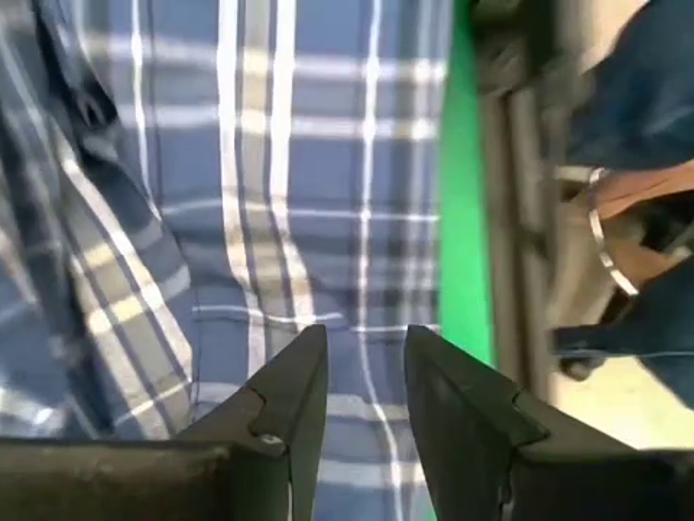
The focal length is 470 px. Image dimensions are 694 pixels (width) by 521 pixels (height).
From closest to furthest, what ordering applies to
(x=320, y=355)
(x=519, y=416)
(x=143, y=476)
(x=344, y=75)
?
(x=143, y=476)
(x=519, y=416)
(x=320, y=355)
(x=344, y=75)

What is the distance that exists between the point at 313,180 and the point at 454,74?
69mm

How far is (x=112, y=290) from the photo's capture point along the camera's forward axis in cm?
14.4

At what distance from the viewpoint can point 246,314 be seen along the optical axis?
15.3 centimetres

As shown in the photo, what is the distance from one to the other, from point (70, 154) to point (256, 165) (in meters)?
0.060

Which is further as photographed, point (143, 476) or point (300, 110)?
point (300, 110)

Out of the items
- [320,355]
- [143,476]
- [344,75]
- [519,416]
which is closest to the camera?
[143,476]

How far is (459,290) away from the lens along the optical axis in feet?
0.545

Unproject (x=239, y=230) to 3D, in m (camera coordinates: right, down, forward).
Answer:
(-0.035, -0.010, 0.148)

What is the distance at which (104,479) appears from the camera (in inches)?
1.34

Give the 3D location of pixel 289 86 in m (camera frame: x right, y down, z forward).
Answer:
(-0.018, -0.053, 0.141)

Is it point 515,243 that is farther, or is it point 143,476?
point 515,243

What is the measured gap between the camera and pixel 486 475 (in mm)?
65

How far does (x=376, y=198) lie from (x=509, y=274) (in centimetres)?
5.6

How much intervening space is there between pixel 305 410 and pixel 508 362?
114mm

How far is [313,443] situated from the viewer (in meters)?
0.083

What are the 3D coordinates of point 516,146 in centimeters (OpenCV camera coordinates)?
(5.9, -4.0, 17.1)

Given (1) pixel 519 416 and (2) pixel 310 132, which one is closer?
(1) pixel 519 416

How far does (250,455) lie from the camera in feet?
0.135

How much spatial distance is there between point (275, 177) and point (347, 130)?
0.026 metres

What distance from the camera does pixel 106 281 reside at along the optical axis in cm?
14.4

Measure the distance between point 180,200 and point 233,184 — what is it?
0.018 meters

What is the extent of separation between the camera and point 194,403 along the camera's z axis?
14.9 centimetres
